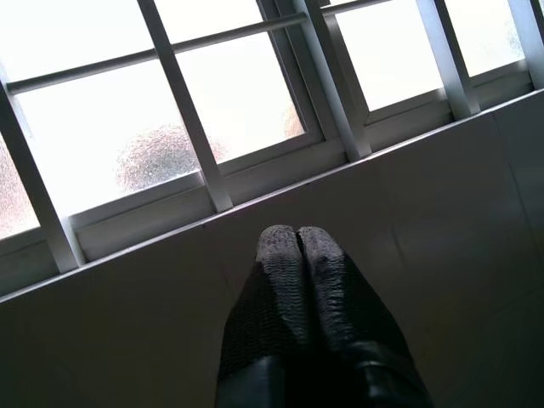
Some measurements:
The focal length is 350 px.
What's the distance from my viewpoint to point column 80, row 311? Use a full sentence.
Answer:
From where the picture was taken, point column 80, row 311 is about 11.7 in away.
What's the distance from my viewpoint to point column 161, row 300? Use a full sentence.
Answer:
From where the picture was taken, point column 161, row 300 is about 12.4 in away.
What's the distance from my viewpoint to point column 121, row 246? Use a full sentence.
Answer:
From where the picture was taken, point column 121, row 246 is about 15.1 in away.
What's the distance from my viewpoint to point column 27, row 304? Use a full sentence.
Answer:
From where the picture was taken, point column 27, row 304 is about 11.3 in away.
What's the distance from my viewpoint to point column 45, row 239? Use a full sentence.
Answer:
From where the picture was taken, point column 45, row 239 is about 14.3 in away.
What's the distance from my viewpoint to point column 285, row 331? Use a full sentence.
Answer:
From where the picture was taken, point column 285, row 331 is about 2.3 in away.
